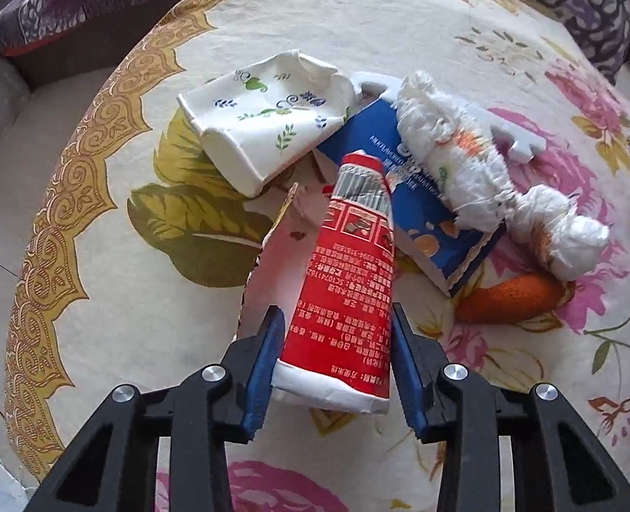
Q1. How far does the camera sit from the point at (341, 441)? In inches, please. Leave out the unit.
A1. 5.2

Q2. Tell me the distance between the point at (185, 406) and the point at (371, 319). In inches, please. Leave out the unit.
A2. 2.6

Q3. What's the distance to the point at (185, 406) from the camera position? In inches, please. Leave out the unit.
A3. 2.6

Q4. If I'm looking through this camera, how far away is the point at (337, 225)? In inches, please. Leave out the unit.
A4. 4.6

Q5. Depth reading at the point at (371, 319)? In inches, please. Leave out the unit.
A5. 4.2

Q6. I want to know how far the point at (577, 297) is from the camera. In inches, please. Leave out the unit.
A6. 5.5

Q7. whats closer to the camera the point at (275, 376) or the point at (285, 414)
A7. point at (275, 376)

